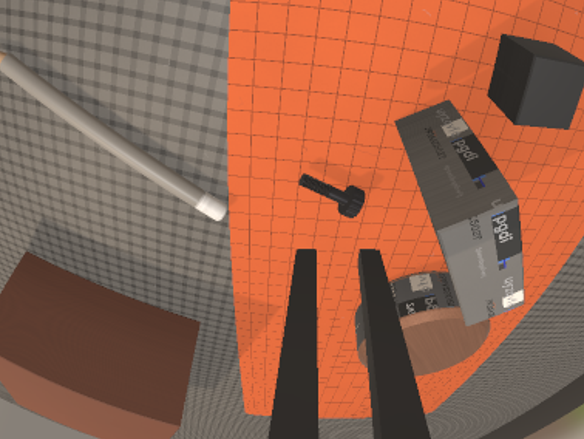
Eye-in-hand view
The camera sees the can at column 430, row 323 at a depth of 7.5 in.
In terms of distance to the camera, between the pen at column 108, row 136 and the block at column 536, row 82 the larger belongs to the pen.
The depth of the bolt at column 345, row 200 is 6.5 in.
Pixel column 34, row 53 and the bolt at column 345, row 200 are 6.3 in apart.
